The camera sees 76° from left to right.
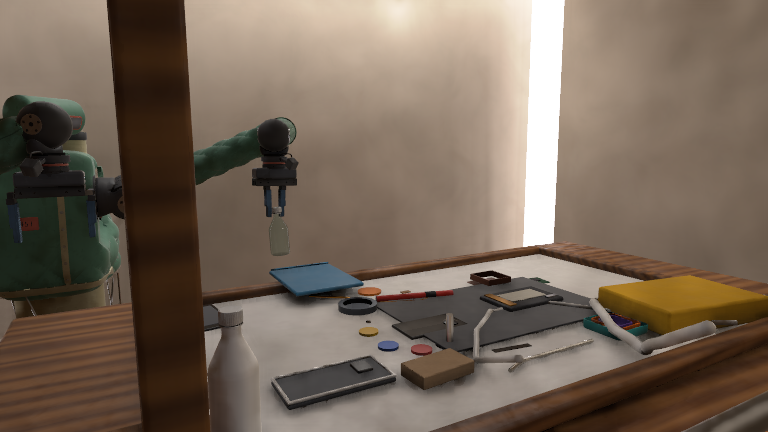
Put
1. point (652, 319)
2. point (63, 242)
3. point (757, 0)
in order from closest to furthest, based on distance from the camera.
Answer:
point (652, 319)
point (63, 242)
point (757, 0)

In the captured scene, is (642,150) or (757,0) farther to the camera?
(642,150)

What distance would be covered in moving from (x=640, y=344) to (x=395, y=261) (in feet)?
6.97

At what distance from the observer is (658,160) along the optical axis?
2492 mm

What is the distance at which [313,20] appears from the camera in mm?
2596

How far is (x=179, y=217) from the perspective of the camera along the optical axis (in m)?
0.30

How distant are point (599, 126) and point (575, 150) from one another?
20.8 cm

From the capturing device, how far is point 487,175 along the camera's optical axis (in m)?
3.30

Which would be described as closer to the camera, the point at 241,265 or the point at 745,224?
the point at 745,224

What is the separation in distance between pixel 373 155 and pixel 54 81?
1563 mm

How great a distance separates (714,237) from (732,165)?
338 mm

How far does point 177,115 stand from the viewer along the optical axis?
29.3 centimetres

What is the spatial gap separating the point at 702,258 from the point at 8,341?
2660 mm

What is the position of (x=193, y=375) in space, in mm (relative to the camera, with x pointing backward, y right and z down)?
(-316, -123, 103)

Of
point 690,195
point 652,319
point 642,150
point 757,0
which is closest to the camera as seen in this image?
point 652,319

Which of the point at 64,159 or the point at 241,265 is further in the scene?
the point at 241,265

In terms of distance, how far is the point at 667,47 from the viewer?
7.906 ft

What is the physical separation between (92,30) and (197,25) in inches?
17.32

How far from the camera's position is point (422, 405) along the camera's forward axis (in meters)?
0.80

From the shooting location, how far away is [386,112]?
2872 mm

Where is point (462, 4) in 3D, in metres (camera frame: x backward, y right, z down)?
(-3.032, 0.484, -1.304)

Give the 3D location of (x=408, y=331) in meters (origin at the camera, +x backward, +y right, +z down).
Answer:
(-1.090, 0.054, 0.256)

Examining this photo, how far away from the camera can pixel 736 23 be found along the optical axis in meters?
2.14
